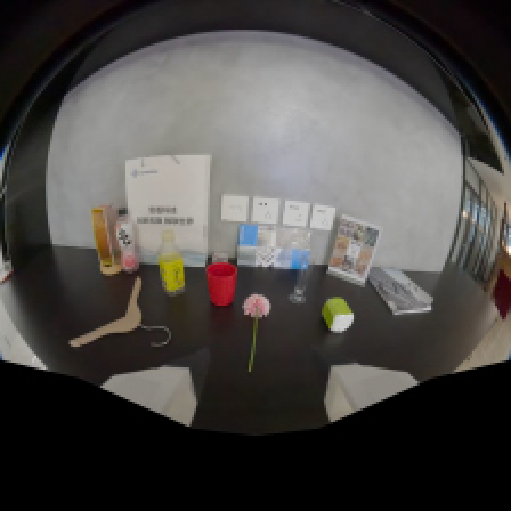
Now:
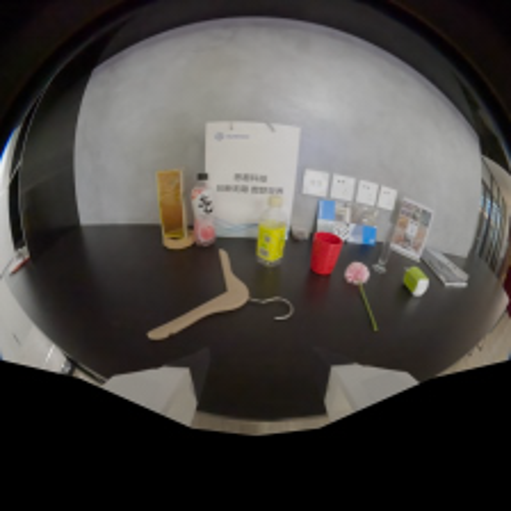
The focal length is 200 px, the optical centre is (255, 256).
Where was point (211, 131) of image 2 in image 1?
[128, 168]
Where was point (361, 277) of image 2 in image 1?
[259, 310]
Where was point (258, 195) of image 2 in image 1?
[171, 225]
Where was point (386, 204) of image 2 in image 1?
[322, 223]
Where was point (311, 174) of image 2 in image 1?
[229, 199]
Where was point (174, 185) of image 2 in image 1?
[102, 220]
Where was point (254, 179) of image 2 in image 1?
[165, 211]
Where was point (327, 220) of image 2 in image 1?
[248, 245]
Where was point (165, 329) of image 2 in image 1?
[79, 340]
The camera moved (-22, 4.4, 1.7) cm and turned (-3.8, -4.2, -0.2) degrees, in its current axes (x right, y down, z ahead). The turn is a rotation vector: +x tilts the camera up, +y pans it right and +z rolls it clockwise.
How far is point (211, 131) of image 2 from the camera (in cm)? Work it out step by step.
In image 1: (128, 168)
Lens distortion: too large to triangulate
Depth by eye: about 44.5 cm
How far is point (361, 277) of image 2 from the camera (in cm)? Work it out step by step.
In image 1: (259, 310)
Lens distortion: too large to triangulate
Depth by eye: about 44.1 cm
